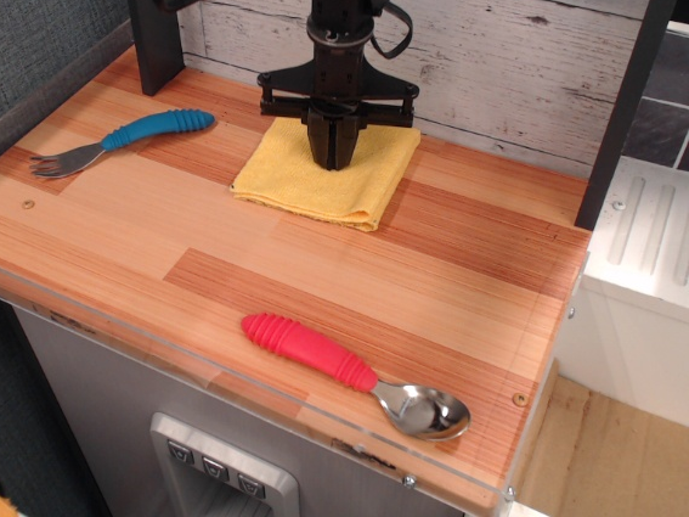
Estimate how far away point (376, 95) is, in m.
0.465
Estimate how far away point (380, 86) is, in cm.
47.0
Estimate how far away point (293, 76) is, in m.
0.477
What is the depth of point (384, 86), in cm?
47.0
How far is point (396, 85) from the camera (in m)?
0.471
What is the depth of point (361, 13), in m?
0.422
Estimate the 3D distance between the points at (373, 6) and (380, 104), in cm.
8.6
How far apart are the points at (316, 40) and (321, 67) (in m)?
0.024
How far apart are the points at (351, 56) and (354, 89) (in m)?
0.025
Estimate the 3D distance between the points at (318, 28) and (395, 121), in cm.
8.7
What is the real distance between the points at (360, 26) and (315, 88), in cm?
5.3
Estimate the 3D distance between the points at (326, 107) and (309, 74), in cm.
2.4
